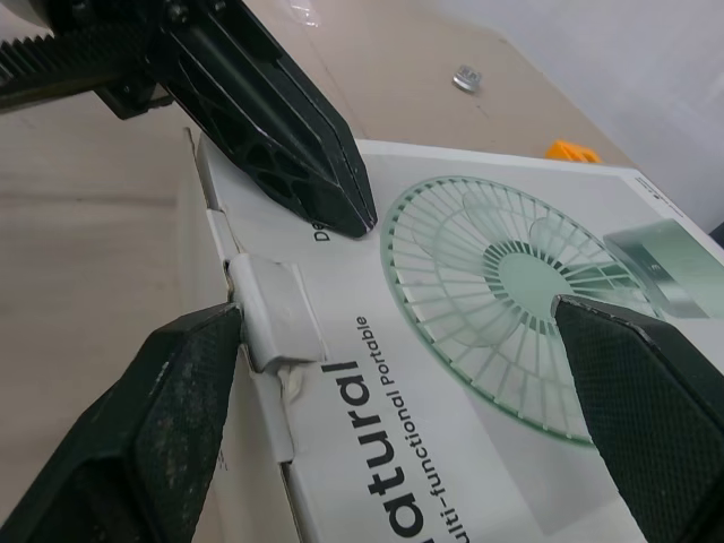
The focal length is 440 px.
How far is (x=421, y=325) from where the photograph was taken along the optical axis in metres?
0.121

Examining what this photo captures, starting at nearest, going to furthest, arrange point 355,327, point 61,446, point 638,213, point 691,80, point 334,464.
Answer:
point 61,446 → point 334,464 → point 355,327 → point 638,213 → point 691,80

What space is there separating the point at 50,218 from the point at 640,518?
0.755ft

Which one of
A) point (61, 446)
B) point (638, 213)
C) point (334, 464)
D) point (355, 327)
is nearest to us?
point (61, 446)

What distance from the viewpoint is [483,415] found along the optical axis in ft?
0.354

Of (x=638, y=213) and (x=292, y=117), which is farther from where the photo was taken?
(x=638, y=213)

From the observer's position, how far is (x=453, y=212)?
159 mm

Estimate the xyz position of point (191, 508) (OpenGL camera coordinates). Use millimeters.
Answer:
(-27, -39, -72)

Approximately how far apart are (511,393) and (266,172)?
8.9 centimetres

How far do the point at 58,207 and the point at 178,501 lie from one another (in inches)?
7.29

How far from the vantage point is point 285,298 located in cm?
10.8

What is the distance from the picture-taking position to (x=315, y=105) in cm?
12.6

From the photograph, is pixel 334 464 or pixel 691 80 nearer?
pixel 334 464

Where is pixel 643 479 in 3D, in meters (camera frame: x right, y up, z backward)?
(0.046, -0.033, -0.071)

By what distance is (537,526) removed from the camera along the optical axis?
0.095 meters

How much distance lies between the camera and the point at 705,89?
59.3 centimetres

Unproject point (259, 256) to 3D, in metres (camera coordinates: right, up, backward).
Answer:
(-0.025, 0.004, -0.113)

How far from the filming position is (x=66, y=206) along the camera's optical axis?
204 mm

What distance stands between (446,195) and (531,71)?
0.582 meters

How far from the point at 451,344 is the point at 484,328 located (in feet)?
0.045

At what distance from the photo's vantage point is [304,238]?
0.126 meters

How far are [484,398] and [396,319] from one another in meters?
0.030
